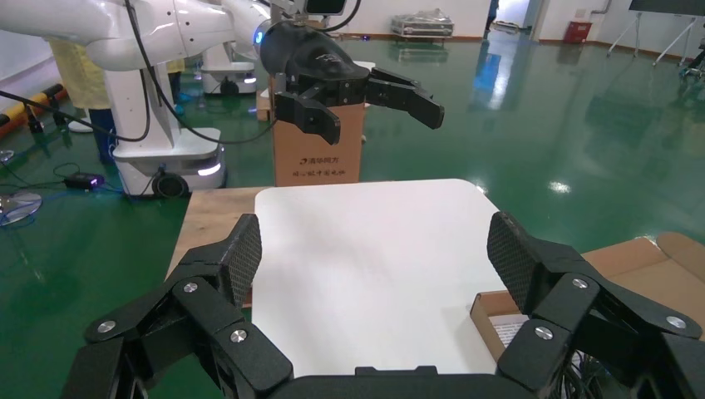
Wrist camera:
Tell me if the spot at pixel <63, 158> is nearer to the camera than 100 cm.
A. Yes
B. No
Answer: B
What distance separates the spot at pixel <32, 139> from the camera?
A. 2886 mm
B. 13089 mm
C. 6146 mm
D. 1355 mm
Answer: A
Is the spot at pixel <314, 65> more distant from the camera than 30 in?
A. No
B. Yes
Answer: A
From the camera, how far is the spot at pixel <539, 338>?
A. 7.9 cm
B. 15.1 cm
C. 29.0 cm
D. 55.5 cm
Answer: A
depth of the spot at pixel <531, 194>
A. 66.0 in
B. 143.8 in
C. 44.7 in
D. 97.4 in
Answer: D
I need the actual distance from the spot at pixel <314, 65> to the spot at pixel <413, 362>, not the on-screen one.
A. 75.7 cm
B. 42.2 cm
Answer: B
